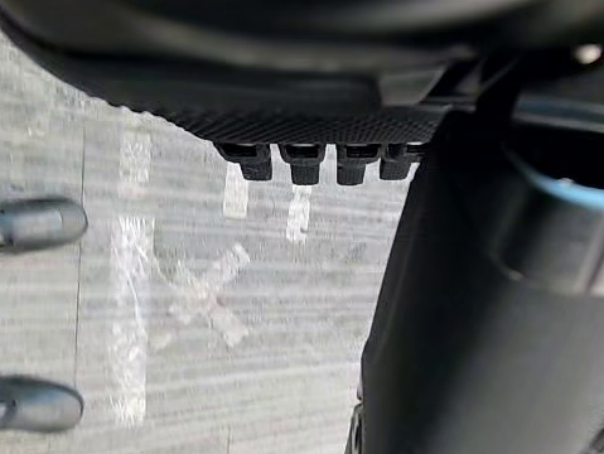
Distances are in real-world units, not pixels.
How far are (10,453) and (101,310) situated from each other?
8.86 inches

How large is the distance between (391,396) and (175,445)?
0.681m

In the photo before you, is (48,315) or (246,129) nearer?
(246,129)

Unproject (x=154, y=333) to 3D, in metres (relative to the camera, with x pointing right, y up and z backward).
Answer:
(-0.228, -0.166, -0.593)

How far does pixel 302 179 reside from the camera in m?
0.160

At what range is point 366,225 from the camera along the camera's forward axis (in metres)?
0.738

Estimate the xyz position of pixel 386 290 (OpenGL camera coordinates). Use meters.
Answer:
(0.015, -0.011, -0.064)

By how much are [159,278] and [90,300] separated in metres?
0.096

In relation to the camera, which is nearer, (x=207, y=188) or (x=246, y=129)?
(x=246, y=129)

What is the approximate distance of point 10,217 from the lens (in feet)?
1.608

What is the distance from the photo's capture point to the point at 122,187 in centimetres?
56.4

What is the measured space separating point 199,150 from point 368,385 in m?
0.580

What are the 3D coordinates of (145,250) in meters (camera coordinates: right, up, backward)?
(-0.235, -0.036, -0.581)

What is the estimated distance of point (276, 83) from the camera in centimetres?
5.2

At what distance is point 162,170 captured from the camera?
1.916ft

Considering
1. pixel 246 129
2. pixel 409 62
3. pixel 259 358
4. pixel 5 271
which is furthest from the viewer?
pixel 259 358

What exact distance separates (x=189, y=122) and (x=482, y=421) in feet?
0.231

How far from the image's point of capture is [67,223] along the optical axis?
0.524 metres

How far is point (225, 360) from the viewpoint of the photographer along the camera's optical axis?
63.9cm

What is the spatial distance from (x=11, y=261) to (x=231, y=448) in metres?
0.449

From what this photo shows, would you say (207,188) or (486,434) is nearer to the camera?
(486,434)

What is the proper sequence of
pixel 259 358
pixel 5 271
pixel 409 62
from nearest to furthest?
pixel 409 62 < pixel 5 271 < pixel 259 358

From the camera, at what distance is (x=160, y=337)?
0.597 meters
